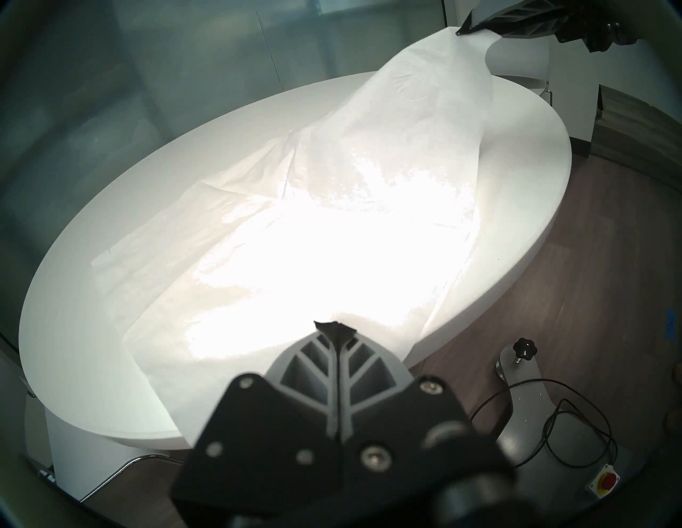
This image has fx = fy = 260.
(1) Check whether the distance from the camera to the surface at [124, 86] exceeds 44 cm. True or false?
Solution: True
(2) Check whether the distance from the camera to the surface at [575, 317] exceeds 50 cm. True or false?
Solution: True
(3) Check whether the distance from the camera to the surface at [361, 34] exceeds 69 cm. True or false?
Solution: True
